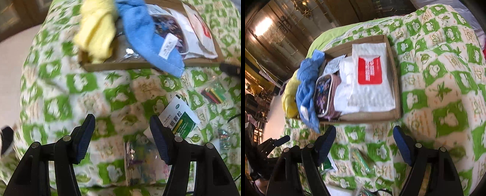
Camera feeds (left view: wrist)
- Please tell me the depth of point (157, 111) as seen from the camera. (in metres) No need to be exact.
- 0.17 m, roughly.
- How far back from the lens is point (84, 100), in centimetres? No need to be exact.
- About 15 cm from the camera.
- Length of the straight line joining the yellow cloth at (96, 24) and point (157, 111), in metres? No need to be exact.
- Estimated: 0.14 m.
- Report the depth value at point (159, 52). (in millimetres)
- It's 139 mm away.
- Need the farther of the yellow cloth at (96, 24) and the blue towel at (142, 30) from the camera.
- I'd go with the blue towel.
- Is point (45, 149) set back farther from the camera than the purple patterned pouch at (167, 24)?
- No.
